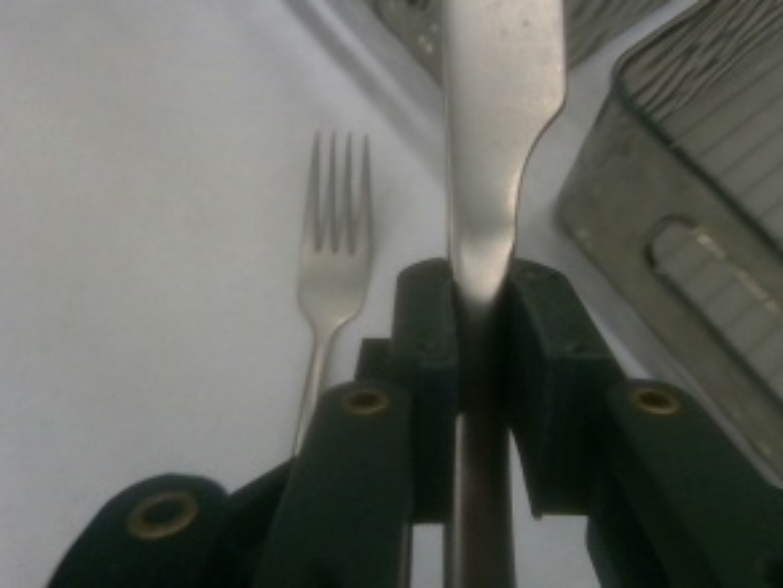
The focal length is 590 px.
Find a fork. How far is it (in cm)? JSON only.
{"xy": [336, 213], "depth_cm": 20.7}
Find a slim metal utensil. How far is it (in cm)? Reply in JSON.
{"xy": [502, 17], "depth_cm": 9.3}
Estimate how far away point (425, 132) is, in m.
0.22
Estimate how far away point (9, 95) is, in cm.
22.0
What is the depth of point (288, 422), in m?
0.19
